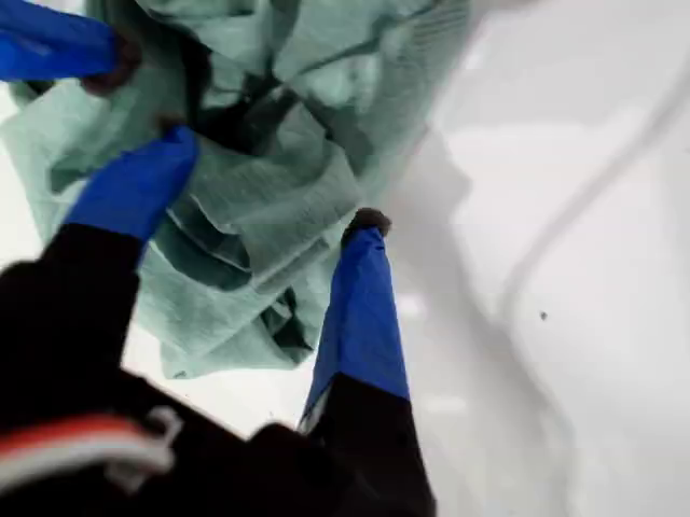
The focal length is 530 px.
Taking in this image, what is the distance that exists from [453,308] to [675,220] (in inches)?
3.33

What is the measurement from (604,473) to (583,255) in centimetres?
9.4

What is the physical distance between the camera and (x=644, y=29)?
0.17 meters

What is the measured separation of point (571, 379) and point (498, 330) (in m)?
0.03

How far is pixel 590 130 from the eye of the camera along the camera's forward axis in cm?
18.2

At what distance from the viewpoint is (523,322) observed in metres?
0.21

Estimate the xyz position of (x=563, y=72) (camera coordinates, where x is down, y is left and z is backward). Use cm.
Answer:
(-6.3, -7.5, -17.9)

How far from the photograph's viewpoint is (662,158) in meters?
0.18

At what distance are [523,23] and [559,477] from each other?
0.606 ft

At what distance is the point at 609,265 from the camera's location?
0.19 metres

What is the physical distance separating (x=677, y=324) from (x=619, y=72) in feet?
0.30

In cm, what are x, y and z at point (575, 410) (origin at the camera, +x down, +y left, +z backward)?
(6.1, -9.4, -21.3)

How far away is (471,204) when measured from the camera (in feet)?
0.67

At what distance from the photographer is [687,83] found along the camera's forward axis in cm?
16.7

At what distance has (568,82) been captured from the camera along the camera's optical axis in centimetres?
18.0

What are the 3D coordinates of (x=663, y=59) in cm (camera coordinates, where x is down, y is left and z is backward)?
(-6.2, -10.1, -16.7)

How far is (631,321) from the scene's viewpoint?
0.643 feet
